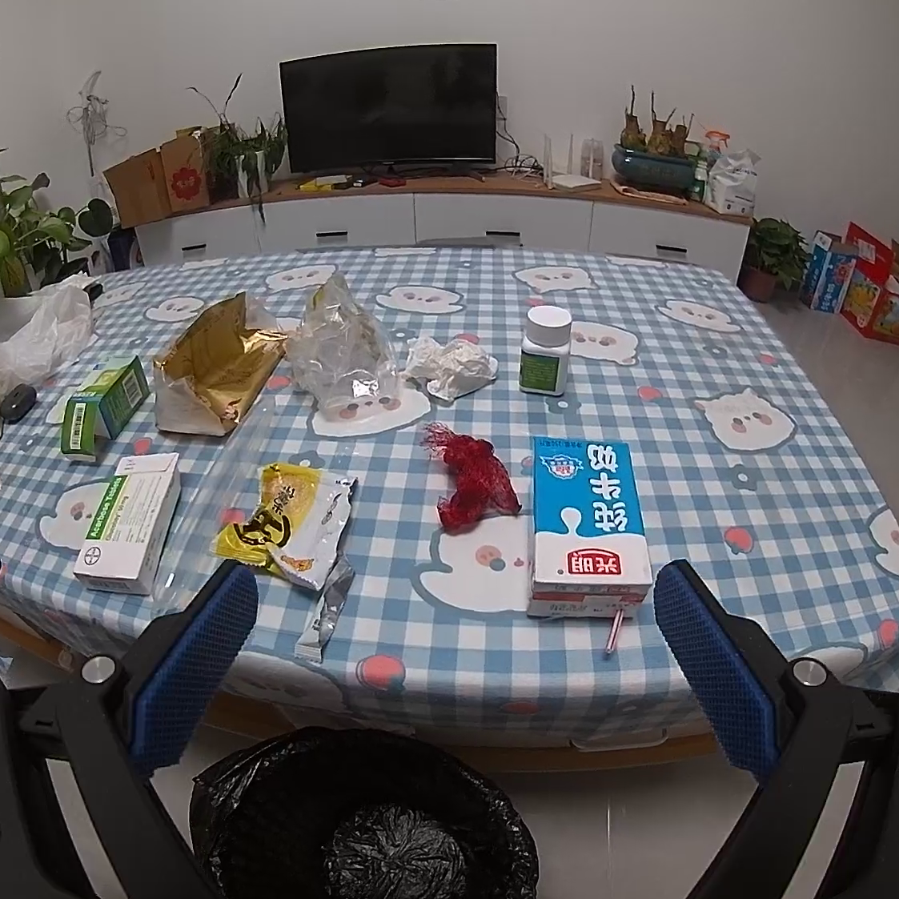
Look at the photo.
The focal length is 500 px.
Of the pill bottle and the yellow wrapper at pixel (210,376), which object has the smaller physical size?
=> the pill bottle
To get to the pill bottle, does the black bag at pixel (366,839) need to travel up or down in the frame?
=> up
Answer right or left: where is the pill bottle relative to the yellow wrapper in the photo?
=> right
